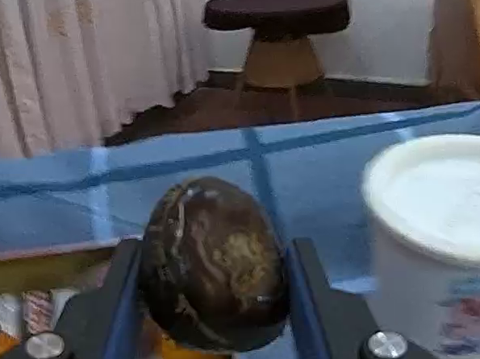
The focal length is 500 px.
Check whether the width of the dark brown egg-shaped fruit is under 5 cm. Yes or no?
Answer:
yes
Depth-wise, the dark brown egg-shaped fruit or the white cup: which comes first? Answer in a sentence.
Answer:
Depth-wise, of the dark brown egg-shaped fruit and the white cup, the nearer is the dark brown egg-shaped fruit.
